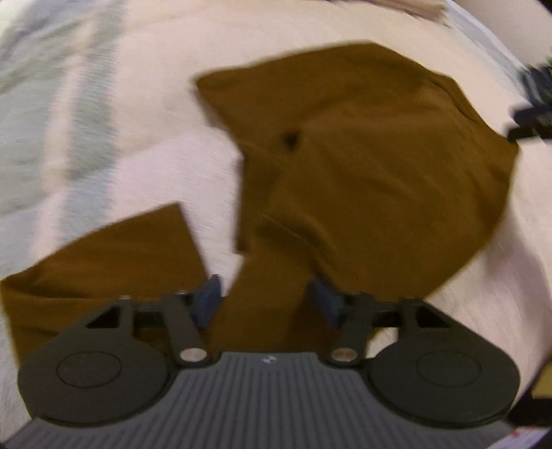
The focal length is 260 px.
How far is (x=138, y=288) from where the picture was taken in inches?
6.26

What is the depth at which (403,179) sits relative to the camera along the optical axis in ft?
0.640

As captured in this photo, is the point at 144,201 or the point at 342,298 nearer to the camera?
the point at 342,298

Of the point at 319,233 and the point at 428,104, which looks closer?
the point at 319,233

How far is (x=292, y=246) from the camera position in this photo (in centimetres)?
17.3

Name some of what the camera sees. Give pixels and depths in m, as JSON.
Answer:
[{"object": "brown garment", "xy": [362, 165], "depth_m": 0.193}, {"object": "pink bedspread", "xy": [165, 58], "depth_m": 0.268}]

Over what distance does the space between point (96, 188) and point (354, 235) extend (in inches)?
9.16

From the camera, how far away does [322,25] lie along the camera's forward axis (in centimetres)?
33.5

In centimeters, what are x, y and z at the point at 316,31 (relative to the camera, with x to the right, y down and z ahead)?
(6.9, -30.8, 32.2)

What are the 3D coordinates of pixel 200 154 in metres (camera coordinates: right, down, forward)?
(-0.065, -0.064, 0.220)

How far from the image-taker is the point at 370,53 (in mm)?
288

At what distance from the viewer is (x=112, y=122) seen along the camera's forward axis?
228mm

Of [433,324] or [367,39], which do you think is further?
[367,39]

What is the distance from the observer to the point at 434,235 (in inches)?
7.36

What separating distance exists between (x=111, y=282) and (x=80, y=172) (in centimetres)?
13.7

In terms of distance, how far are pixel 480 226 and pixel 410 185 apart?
0.104 meters

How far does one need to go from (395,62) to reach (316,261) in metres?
0.319

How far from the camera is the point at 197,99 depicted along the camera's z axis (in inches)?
9.62
